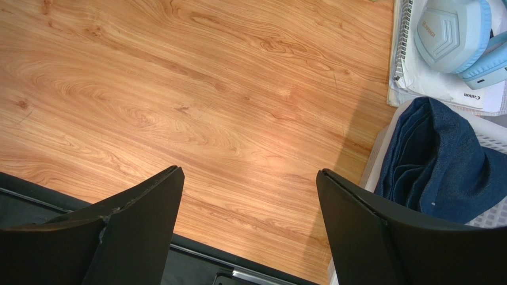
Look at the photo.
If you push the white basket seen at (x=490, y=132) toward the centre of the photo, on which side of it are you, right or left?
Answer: Right.
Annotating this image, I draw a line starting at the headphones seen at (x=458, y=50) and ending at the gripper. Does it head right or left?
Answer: Left.
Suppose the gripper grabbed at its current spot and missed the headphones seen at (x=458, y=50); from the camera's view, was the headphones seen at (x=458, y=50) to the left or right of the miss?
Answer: Right.
